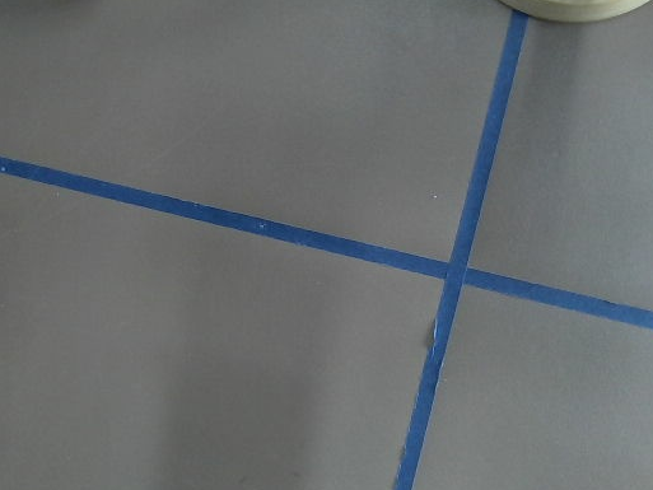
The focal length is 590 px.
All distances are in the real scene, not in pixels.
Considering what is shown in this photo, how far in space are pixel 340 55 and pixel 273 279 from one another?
0.462 feet

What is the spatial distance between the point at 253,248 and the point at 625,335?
22.0 centimetres

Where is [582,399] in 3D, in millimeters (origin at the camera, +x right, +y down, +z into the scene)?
(146, 88, 340)

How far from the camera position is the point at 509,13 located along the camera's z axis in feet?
1.159

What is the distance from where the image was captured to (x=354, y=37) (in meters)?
0.357

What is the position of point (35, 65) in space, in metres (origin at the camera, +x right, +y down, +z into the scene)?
(-0.184, -0.113, 0.368)

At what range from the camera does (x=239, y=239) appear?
35.5cm

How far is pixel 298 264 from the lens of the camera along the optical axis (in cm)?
35.2

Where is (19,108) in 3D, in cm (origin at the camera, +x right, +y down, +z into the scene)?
(-19.4, -8.6, 36.7)

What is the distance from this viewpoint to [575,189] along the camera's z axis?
34.6cm

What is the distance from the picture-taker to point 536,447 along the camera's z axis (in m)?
0.340

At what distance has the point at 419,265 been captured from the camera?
34.8 cm

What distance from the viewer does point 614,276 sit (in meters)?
0.342

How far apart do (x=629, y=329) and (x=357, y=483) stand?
0.180 meters

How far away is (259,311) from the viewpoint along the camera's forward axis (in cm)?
35.2

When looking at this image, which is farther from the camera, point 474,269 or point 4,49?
point 4,49

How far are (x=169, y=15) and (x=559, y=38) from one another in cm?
23.4

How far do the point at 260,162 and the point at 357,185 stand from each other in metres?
0.060

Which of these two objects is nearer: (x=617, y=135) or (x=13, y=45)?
(x=617, y=135)

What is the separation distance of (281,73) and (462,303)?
17.5cm
